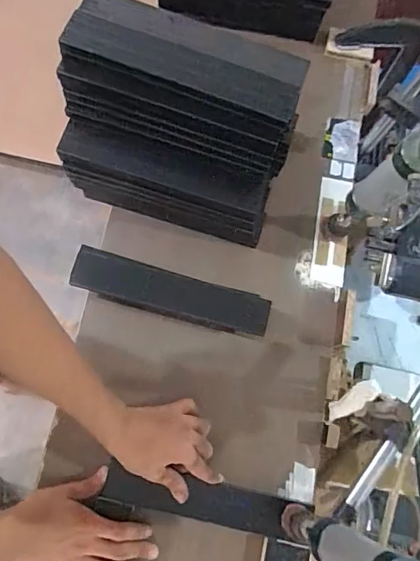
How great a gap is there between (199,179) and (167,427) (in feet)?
1.077

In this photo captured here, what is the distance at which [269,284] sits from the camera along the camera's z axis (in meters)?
0.714

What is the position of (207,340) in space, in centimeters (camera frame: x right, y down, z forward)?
(-0.5, 9.2, 68.4)

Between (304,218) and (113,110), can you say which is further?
(304,218)

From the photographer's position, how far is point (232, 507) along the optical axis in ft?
2.016

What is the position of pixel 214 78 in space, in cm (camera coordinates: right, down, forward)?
(0.5, -23.4, 52.5)

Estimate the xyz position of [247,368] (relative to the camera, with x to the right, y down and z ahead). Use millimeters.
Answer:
(55, 132, 680)

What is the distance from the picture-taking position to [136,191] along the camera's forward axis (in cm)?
65.0

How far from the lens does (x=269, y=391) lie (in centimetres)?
67.3

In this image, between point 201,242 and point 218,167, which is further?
point 201,242

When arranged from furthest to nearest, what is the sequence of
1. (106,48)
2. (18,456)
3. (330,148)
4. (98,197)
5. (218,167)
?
(18,456), (330,148), (98,197), (218,167), (106,48)

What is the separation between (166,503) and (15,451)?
1.003m

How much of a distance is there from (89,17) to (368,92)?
22.63 inches

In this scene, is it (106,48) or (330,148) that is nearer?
(106,48)

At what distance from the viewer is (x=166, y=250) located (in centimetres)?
72.8

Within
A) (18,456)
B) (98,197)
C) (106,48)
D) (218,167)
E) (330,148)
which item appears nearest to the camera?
(106,48)

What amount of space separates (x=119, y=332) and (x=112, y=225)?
17.5 centimetres

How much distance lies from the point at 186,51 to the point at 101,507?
59.3 centimetres

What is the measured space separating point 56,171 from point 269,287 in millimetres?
1227

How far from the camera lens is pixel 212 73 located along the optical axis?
0.527m

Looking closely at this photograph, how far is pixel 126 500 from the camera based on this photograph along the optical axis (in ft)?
1.988

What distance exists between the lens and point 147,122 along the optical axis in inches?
22.58

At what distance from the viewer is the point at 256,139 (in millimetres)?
554
